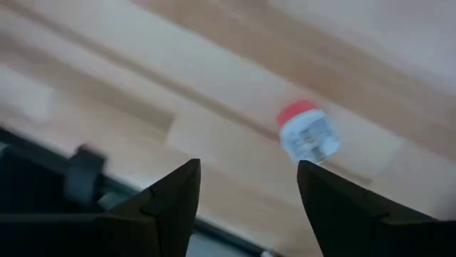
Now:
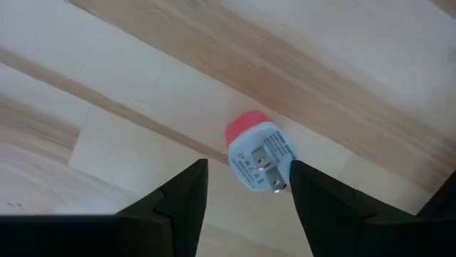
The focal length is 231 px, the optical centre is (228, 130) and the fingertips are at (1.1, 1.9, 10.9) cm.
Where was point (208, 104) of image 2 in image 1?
[265, 93]
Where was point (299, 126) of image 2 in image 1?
[346, 111]
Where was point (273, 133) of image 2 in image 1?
[319, 118]
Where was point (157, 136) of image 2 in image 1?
[227, 121]
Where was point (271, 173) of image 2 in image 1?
[315, 150]
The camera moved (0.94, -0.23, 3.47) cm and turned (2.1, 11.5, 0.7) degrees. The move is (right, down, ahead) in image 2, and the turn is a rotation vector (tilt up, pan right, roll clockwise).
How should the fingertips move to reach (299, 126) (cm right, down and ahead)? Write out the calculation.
Same point in image 1: (346, 111)
Lens distortion: small
With the camera's turn undone = (346, 111) rotated by (-2.1, -11.5, -0.7) degrees = (292, 120)
Disparity in x = 292 - 299 = -7 px, too small to triangulate
Depth ≈ 13.6 cm
Right of the camera = (x - centre x) * depth / focal length = (299 - 228) * 13.6 / 231 = 4.2 cm
Down from the camera = (y - centre y) * depth / focal length = (126 - 130) * 13.6 / 231 = -0.2 cm
From the fingertips = (right, down, depth) - fingertips = (4.2, -0.2, 13.6) - (1.1, 1.9, 10.9) = (3.1, -2.1, 2.7) cm
Between the fingers? no
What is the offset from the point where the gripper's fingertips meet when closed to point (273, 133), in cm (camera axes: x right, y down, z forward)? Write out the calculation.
Same point in image 1: (319, 118)
Lens distortion: small
With the camera's turn undone = (319, 118) rotated by (-2.1, -11.5, -0.7) degrees = (269, 126)
Disparity in y = 126 - 133 = -7 px, too small to triangulate
Depth ≈ 10.8 cm
Right of the camera = (x - centre x) * depth / focal length = (273 - 228) * 10.8 / 231 = 2.1 cm
Down from the camera = (y - centre y) * depth / focal length = (133 - 130) * 10.8 / 231 = 0.1 cm
From the fingertips = (right, down, depth) - fingertips = (2.1, 0.1, 10.8) - (1.1, 1.9, 10.9) = (1.0, -1.8, -0.1) cm
Between the fingers? maybe
